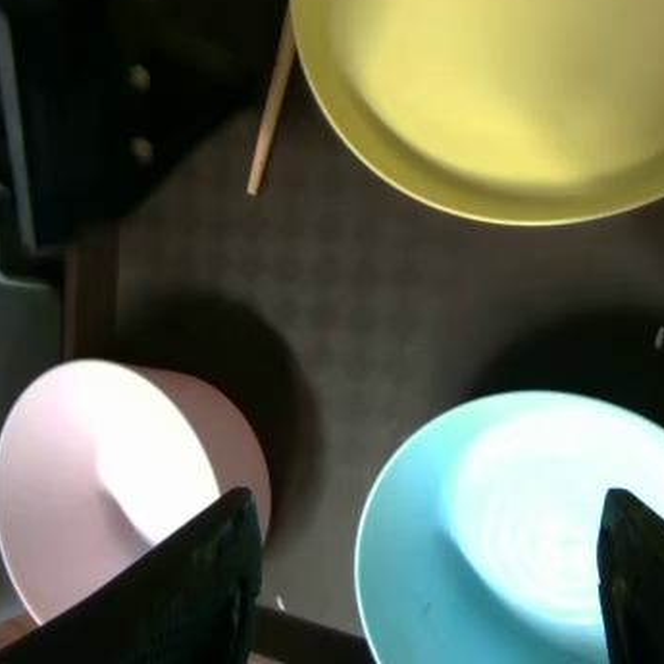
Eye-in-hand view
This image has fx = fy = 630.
Would the gripper have to move left or right to meet the light blue bowl at (459, 603)?
(A) left
(B) right
B
Estimate how much forward motion is left before the fingertips draw level with the yellow plate at (539, 95).
(A) 3.2 inches
(B) 11.6 inches
(C) 6.1 inches
C
Work out how far left or right the yellow plate at (539, 95) is from the claw.
(A) 1.6 inches to the left
(B) 1.6 inches to the right
B
How far is the light blue bowl at (459, 603) from where the picture was taken?
(A) 8.7 inches
(B) 32.2 inches
(C) 16.7 inches
(D) 61.8 inches
A
